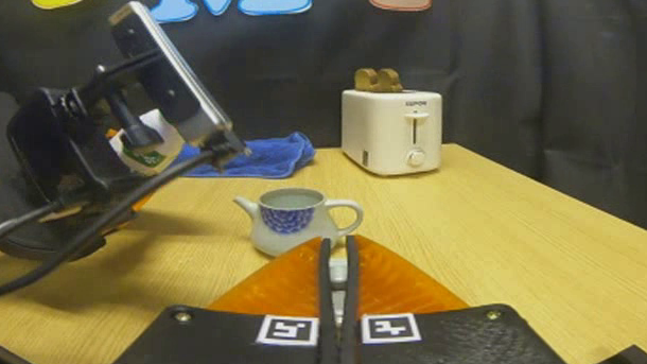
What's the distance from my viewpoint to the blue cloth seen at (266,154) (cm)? Somewhere near 59.2 centimetres.
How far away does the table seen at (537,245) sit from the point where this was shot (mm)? About 286 millimetres.
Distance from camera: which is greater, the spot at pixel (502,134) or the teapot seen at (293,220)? My answer is the spot at pixel (502,134).
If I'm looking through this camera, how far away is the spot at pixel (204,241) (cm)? Around 32.6 centimetres.
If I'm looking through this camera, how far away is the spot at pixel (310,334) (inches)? Roughly 2.9 inches from the viewpoint.
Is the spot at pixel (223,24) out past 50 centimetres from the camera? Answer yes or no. Yes
